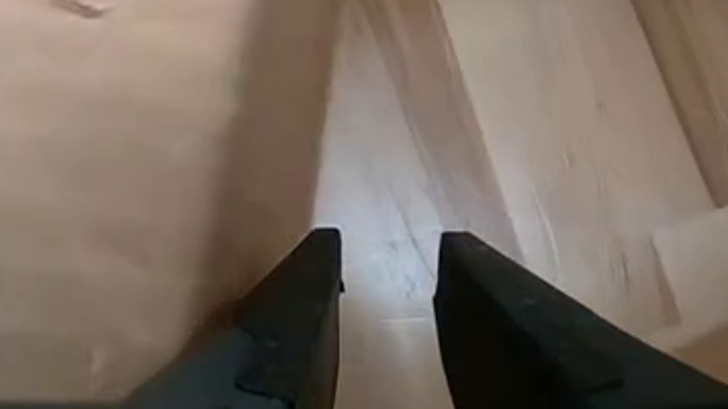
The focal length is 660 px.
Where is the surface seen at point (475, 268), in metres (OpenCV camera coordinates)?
(0.015, 0.008, 0.090)

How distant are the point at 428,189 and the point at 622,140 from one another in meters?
0.07

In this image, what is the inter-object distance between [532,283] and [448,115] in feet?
0.47

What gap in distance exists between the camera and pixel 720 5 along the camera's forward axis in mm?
235

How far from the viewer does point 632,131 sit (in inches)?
8.97

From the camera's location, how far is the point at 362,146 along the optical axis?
0.22m

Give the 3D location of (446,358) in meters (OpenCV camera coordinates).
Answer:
(0.012, 0.023, 0.101)

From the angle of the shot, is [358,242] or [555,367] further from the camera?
[358,242]

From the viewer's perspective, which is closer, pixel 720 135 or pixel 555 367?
pixel 555 367

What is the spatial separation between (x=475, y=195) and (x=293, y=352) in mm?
162

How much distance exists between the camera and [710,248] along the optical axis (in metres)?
0.23

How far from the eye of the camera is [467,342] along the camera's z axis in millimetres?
90

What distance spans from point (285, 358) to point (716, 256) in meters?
0.20

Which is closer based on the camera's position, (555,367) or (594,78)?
(555,367)

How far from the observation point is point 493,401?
0.08 m

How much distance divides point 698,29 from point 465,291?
19.2cm

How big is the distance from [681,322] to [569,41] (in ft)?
0.33

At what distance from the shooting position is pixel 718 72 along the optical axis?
232 mm

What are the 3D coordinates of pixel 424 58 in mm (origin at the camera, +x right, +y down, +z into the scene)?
(21, -51, 226)

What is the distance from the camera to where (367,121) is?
22.2 cm

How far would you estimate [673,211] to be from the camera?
22.6 centimetres
